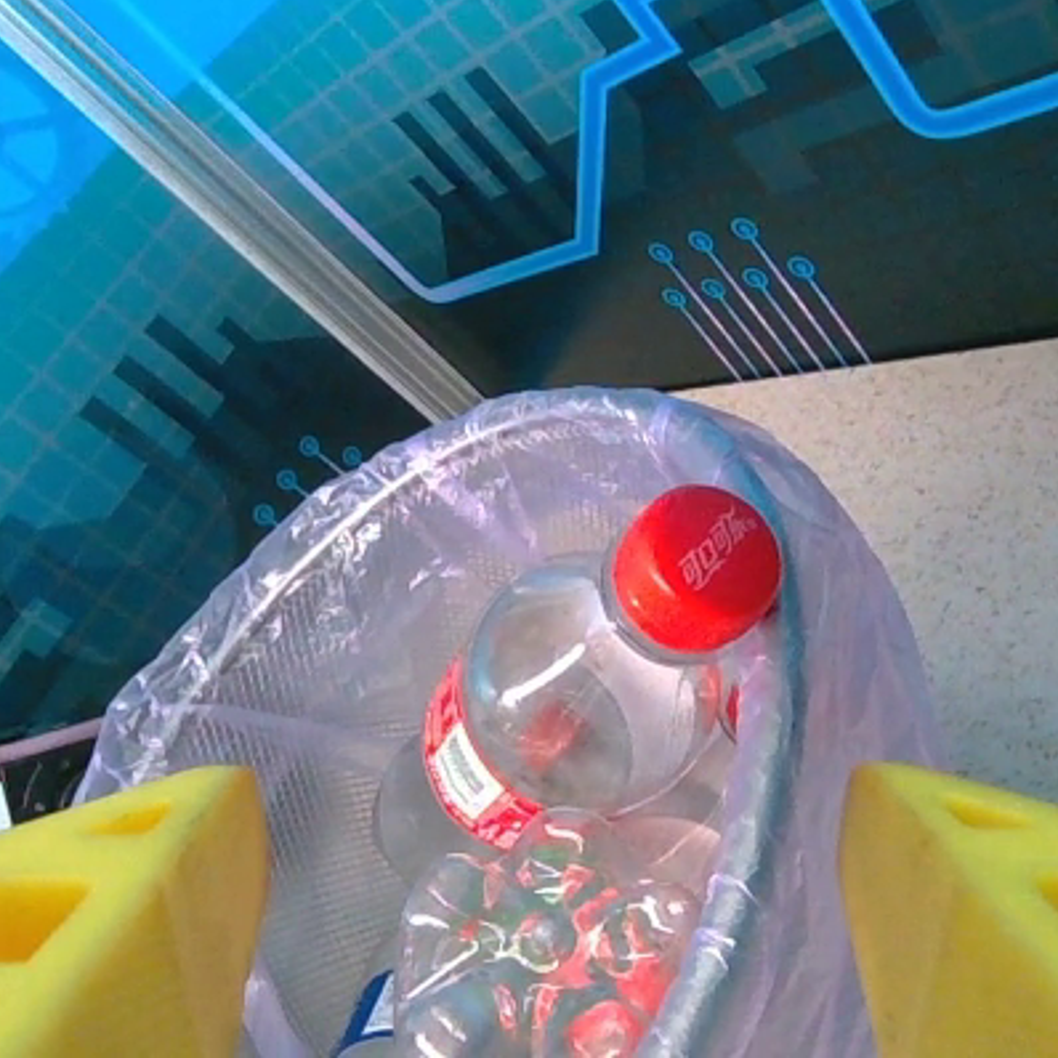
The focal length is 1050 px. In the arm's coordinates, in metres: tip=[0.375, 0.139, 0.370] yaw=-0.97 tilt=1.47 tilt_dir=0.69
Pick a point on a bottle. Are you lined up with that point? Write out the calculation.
Bottle: pixel (580, 692)
Where the gripper would land if lowered straight down: below the picture
Error right in the picture ≈ -0.057 m
Error up in the picture ≈ 0.104 m
Picture right, in the arm's axes = (cos(yaw), sin(yaw)) = (cos(-0.97), sin(-0.97)) = (0.565, -0.825)
Picture up, in the arm's axes = (-sin(yaw), cos(yaw)) = (0.825, 0.565)
Move = error right · picture right + error up · picture up = -0.057 · (0.565, -0.825) + 0.104 · (0.825, 0.565) = (0.054, 0.106) m
Goal = tip + move = (0.375, 0.139) + (0.054, 0.106) = (0.429, 0.245) m
Length of the move = √(0.054² + 0.106²) = 0.119 m
Lined up (within 0.02 m)? 0.119 ≥ 0.02, so no
